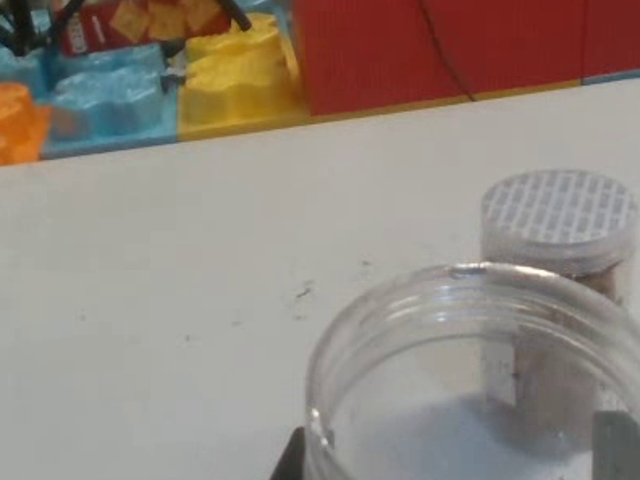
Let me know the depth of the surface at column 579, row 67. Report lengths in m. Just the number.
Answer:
1.055
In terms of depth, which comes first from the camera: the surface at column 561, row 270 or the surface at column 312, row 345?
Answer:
surface at column 561, row 270
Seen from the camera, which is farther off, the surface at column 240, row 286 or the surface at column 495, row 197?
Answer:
surface at column 240, row 286
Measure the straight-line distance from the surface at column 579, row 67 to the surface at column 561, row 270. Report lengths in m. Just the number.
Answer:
0.707
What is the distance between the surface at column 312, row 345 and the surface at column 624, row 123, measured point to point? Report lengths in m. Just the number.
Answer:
0.341
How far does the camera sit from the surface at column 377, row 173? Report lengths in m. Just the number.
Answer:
0.710
